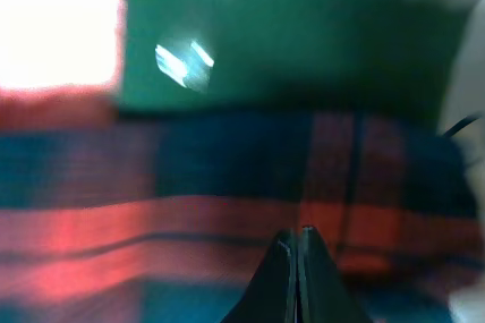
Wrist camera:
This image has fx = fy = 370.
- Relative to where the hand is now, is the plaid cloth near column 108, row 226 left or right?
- left
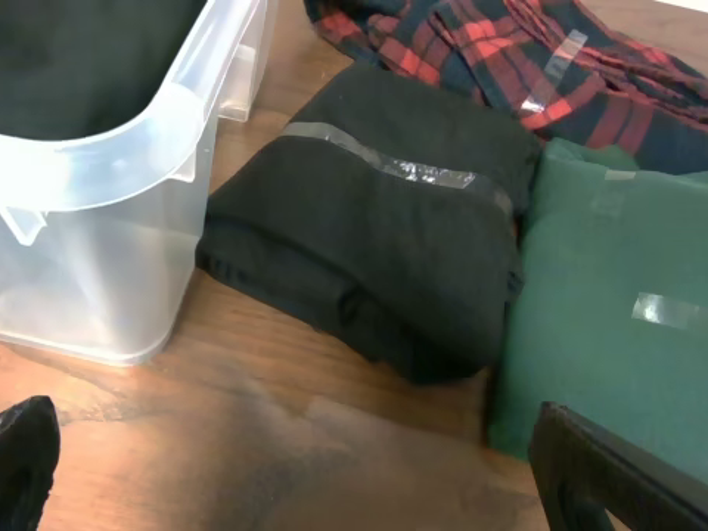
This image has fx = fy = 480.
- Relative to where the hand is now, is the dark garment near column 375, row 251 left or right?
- right
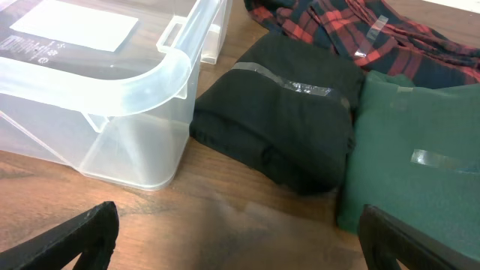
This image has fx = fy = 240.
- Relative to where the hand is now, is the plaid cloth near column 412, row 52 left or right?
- right
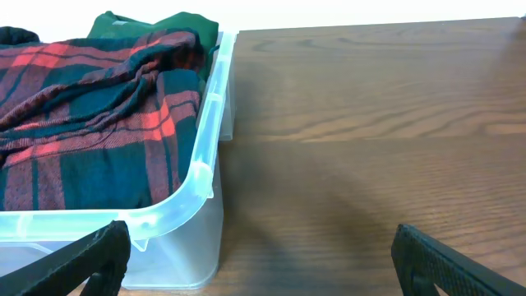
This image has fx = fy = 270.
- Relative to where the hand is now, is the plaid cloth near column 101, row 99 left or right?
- left
